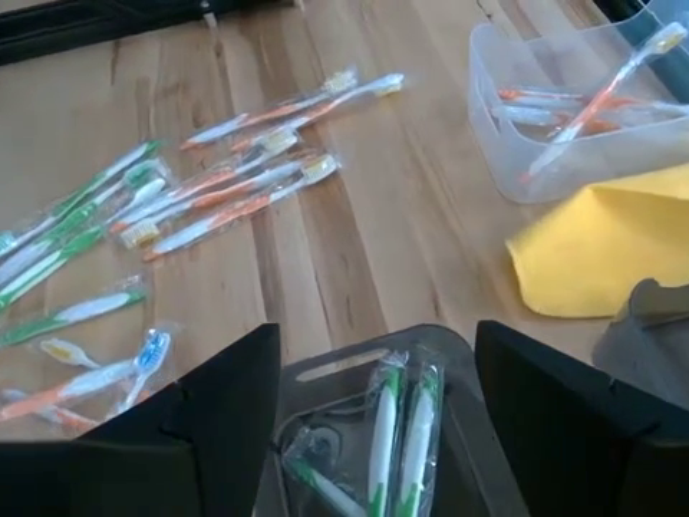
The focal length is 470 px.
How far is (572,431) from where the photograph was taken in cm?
6.9

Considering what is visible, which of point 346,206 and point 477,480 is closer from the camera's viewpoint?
point 477,480

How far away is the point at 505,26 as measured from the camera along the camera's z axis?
1.643 ft

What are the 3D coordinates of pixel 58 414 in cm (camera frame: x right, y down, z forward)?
(-20.6, 11.2, 32.8)

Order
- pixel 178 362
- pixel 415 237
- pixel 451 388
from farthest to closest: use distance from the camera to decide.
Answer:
pixel 415 237, pixel 178 362, pixel 451 388

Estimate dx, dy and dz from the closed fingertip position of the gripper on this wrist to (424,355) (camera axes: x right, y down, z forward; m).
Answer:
(0.035, 0.036, 0.152)

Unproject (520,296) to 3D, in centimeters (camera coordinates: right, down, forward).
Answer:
(13.2, 2.9, 35.0)

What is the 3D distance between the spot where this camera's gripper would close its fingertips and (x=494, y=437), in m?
0.23

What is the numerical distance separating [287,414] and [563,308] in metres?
0.21

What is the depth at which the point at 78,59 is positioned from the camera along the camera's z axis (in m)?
0.54

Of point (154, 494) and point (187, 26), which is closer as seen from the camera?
point (154, 494)

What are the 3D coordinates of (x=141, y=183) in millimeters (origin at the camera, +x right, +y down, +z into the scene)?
(-187, -69, 425)

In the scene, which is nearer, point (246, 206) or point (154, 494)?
point (154, 494)

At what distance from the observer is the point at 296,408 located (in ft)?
1.00

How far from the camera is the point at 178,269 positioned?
387 mm

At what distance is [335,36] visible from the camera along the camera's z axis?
20.42 inches

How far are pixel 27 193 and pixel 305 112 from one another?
11.03 inches

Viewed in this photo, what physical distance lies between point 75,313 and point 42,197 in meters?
0.14

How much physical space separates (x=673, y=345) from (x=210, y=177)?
1.290 feet

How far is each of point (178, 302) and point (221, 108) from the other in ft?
0.71

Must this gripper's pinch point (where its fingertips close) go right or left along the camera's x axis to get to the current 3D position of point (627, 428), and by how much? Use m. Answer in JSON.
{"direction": "right", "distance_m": 0.027}

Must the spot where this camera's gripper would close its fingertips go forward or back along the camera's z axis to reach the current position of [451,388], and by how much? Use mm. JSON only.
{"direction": "forward", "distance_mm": 207}

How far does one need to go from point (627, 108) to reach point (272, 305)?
13.12 inches

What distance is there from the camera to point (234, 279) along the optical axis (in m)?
0.38

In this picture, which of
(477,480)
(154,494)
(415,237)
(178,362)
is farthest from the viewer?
(415,237)

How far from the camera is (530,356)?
83 mm

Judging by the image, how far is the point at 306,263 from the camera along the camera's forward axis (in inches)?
14.96
